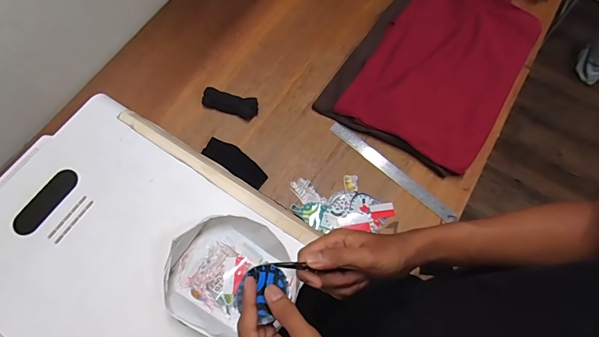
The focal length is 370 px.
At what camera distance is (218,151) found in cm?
81.9

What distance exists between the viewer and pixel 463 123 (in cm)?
85.7

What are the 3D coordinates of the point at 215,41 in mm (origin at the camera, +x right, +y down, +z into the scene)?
(-214, -322, 934)

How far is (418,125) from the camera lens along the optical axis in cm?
81.5

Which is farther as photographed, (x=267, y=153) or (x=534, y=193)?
(x=534, y=193)

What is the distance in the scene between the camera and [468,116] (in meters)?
0.865

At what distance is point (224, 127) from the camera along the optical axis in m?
0.847

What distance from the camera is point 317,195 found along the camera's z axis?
2.594 ft

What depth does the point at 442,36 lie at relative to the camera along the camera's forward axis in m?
0.896

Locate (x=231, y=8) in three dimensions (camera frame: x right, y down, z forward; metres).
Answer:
(-0.174, -0.411, 0.945)

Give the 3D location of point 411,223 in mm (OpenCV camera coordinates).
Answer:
(235, 116, 772)

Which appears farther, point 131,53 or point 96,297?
point 131,53

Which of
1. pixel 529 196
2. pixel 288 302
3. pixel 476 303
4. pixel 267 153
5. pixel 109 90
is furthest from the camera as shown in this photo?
pixel 529 196

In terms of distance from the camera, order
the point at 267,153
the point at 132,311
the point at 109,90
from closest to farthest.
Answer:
the point at 132,311, the point at 267,153, the point at 109,90

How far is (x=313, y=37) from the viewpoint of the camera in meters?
0.944

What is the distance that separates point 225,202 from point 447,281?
359mm

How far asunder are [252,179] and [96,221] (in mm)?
307

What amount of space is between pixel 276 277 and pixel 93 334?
1.139 feet

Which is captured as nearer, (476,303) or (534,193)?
(476,303)

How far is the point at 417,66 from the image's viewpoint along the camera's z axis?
2.820 ft

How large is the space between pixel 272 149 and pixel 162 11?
1.706ft

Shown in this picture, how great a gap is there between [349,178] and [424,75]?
30.7 centimetres

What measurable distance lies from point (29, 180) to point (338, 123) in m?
0.608
